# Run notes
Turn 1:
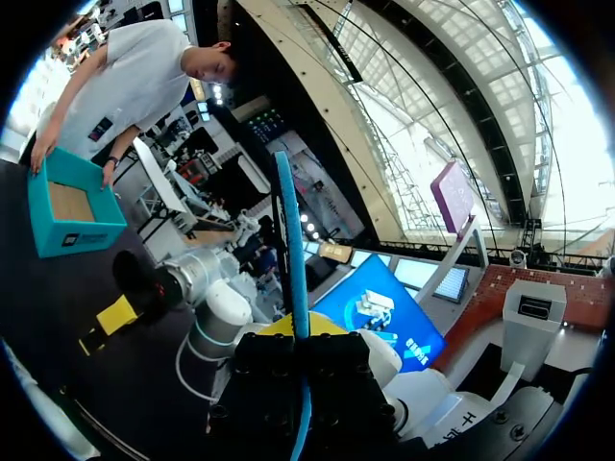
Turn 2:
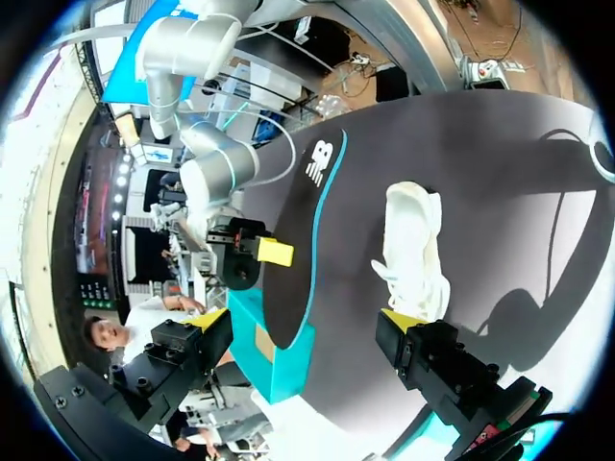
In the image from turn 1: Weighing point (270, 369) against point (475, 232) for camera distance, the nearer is point (270, 369).
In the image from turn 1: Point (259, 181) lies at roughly 6.4 metres from the camera.
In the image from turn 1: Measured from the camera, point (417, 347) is 1.2 metres away.
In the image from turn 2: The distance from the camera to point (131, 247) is 4.4 metres.
